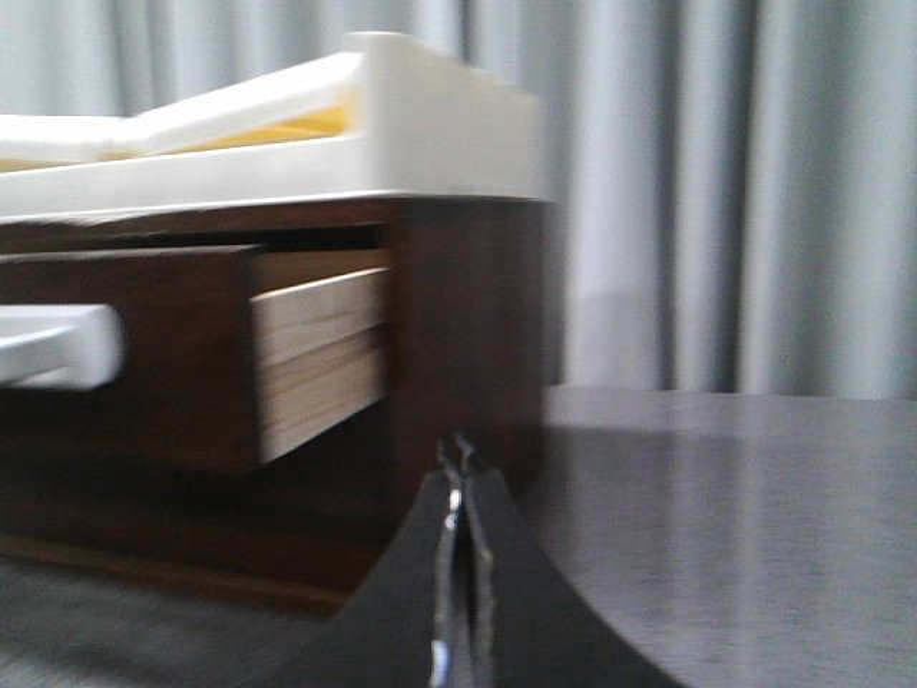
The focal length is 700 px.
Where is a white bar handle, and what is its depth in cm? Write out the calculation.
Pixel: (55, 347)
Opposite edges: (61, 306), (61, 389)
Size in pixels = 389 - 306 = 83 px
Actual size ≈ 3.1 cm
Distance from the camera = focal length · actual size / size in pixels = 700 · 3.1 / 83 = 26.1 cm
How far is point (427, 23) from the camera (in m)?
0.83
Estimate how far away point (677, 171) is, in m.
0.75
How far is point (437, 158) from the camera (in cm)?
35.7
